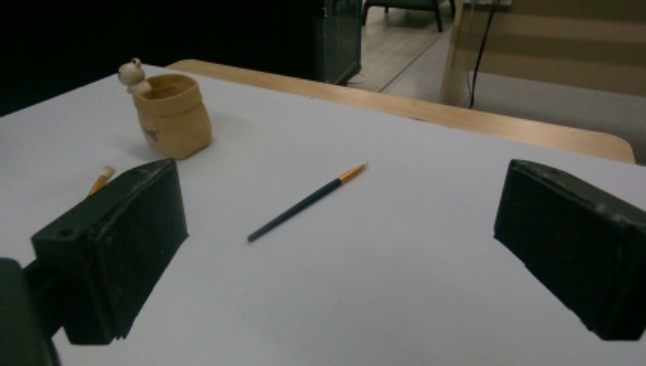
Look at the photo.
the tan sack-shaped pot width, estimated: 7.4 cm
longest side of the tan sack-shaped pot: 10.5 cm
